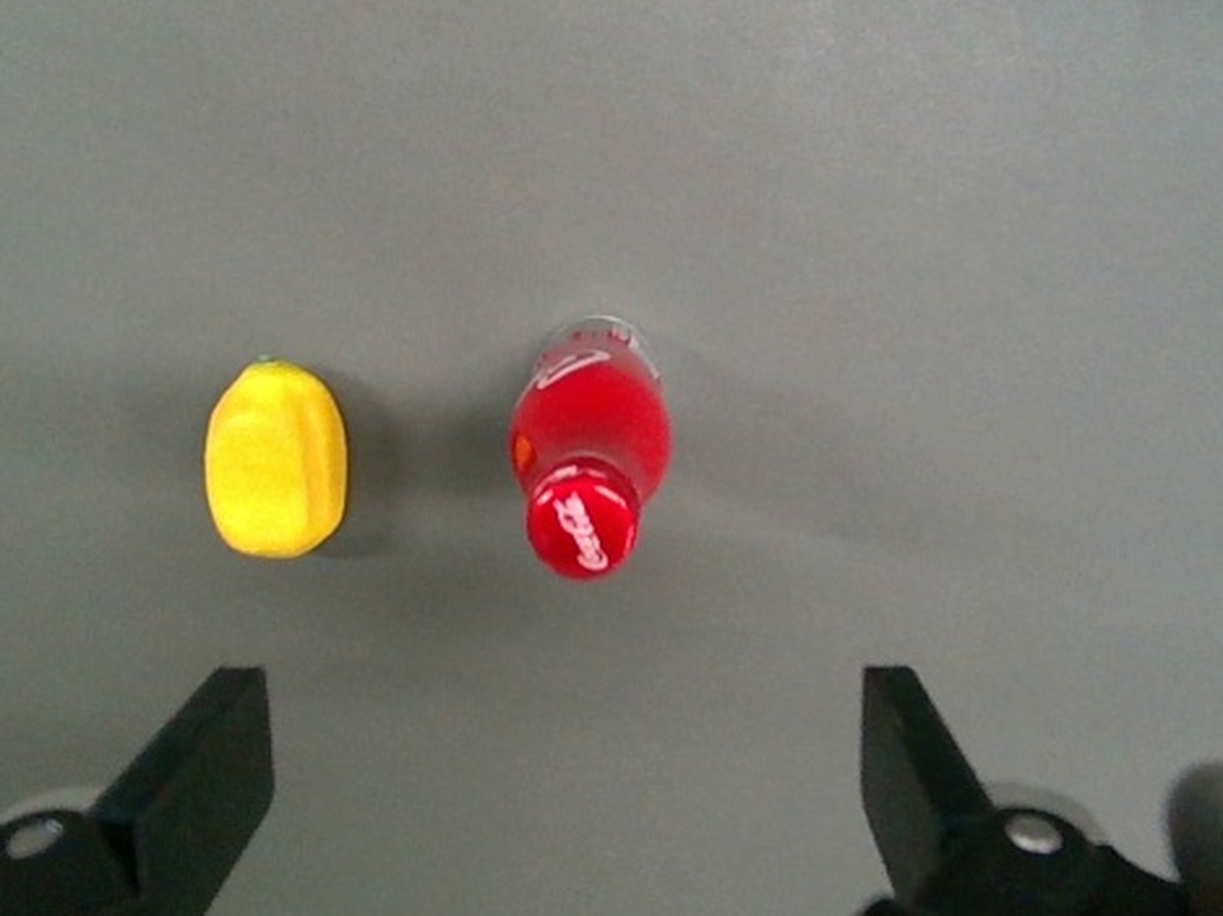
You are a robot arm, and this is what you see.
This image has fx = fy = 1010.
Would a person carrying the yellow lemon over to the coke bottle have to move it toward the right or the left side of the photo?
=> right
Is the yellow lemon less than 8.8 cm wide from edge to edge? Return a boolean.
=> True
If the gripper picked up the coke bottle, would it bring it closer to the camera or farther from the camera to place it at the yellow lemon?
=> farther
